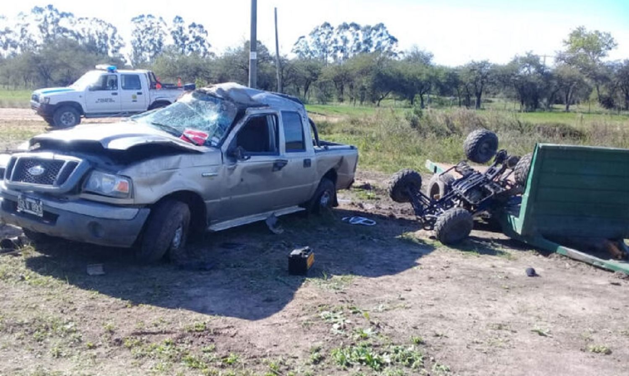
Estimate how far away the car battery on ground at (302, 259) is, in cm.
632.0
